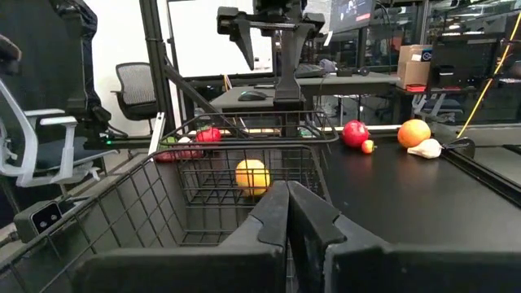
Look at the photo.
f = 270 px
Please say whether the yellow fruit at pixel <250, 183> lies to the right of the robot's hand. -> No.
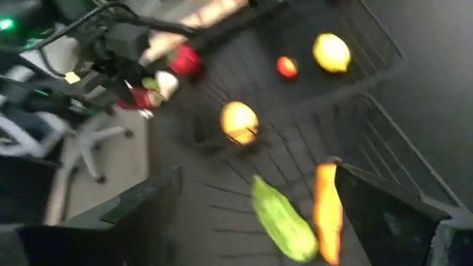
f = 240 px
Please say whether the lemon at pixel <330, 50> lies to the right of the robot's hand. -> Yes.
